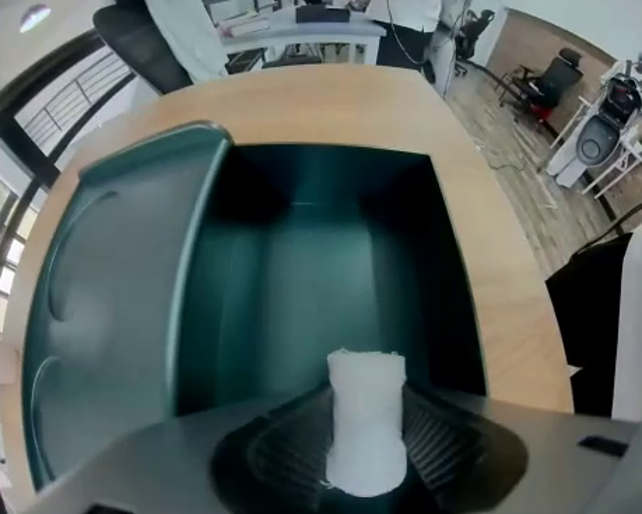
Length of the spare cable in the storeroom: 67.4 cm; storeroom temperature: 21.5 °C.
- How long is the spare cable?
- 67.4 cm
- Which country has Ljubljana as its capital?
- Slovenia
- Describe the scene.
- A gripper holds a white, cloth-like roll near an open dark green box on a light wooden table. The box's lid or a matching panel lies to its left. Behind the table are a white desk, office chairs, people in white tops and a wood-look floor.
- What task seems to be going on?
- A gripper seems to be moving a white roll into or out of a green box.
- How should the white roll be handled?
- Grip it gently around the middle so it isn't crushed or unrolled.
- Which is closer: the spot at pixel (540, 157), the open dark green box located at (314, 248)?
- the open dark green box located at (314, 248)
